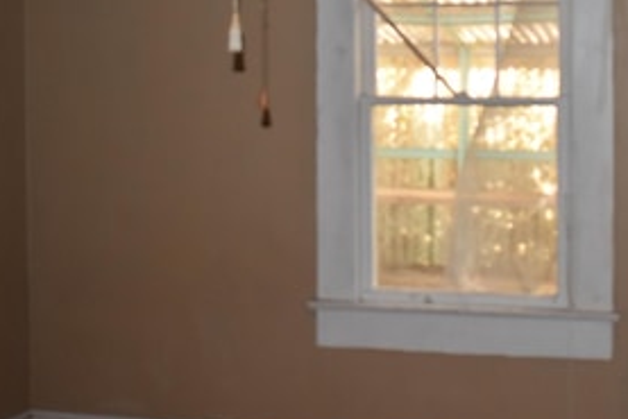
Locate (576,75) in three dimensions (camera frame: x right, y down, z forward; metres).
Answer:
(0.90, -0.45, 3.28)

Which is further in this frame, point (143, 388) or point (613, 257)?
point (143, 388)

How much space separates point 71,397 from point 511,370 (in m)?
1.78

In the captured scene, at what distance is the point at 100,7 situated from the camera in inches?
155

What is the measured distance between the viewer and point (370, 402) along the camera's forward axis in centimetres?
373

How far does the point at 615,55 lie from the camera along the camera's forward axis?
3.25 m

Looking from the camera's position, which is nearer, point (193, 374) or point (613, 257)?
point (613, 257)

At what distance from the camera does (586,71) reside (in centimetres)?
327

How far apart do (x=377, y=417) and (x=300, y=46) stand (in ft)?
4.59

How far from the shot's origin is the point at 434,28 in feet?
11.5

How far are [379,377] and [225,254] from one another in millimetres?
745

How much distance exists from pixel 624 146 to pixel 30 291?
95.0 inches

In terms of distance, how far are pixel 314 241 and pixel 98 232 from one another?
898 mm

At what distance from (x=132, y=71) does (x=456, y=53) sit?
1284 millimetres

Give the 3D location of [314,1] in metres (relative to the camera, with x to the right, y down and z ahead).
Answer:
(0.00, -0.77, 3.61)

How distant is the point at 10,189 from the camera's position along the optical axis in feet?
13.3

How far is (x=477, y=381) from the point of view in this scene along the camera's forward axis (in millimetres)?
3568

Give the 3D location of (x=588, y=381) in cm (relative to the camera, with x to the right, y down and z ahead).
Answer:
(95, 60, 342)

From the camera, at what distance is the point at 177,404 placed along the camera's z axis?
4.02 meters

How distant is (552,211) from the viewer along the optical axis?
3.44 metres
